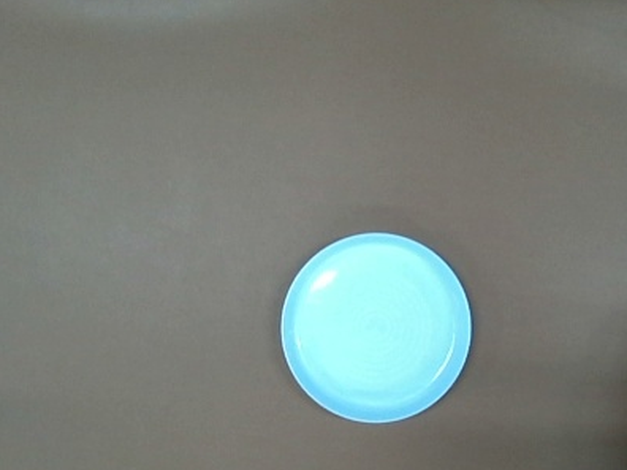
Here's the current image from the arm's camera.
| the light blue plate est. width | 19 centimeters |
